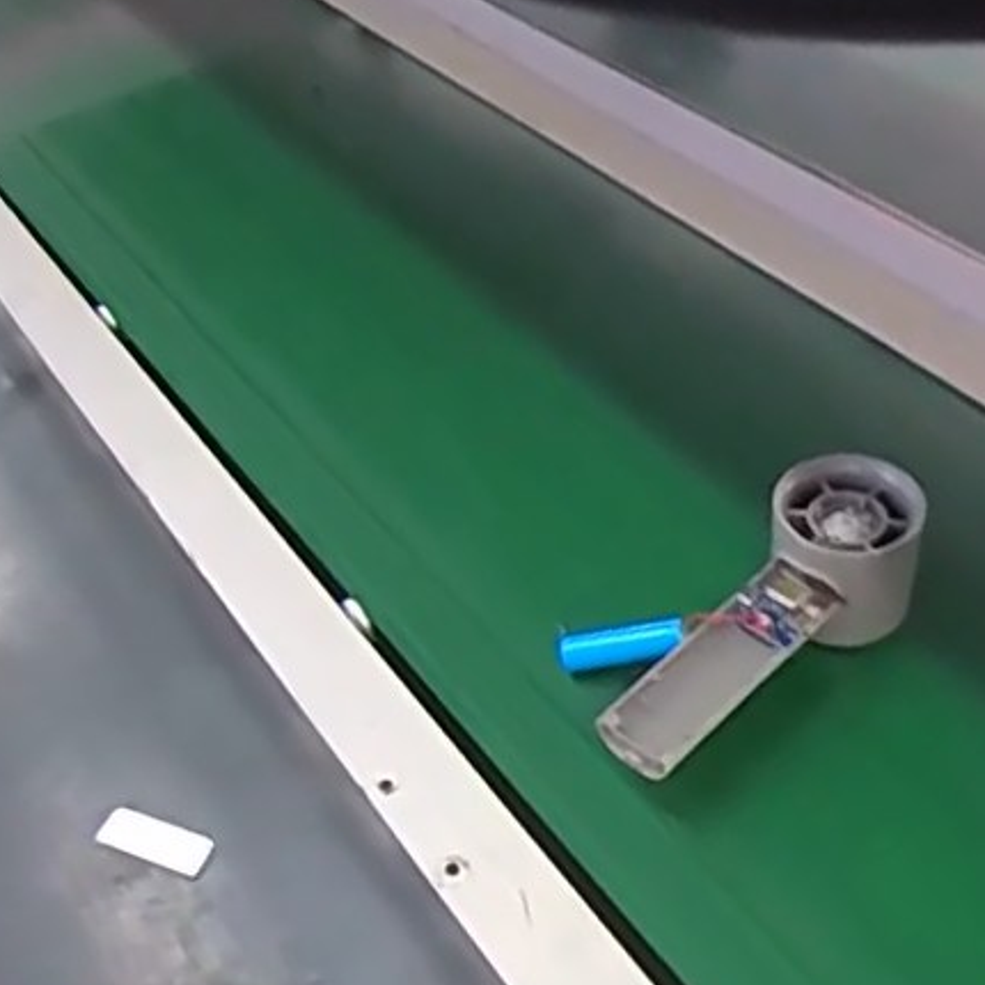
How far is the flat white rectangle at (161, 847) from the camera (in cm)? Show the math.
Opposite edges: (103, 821), (207, 862)
True size ≈ 4.1 cm
Size in pixels = √((207 - 103)² + (862 - 821)²) = 112 px
Focal length ≈ 1370 px
Distance = focal length · true size / size in pixels = 1370 · 4.1 / 112 = 50.2 cm
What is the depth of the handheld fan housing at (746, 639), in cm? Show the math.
Opposite edges: (897, 465), (657, 781)
True size ≈ 15.3 cm
Size in pixels = √((897 - 657)² + (781 - 465)²) = 397 px
Distance = focal length · true size / size in pixels = 1370 · 15.3 / 397 = 52.8 cm
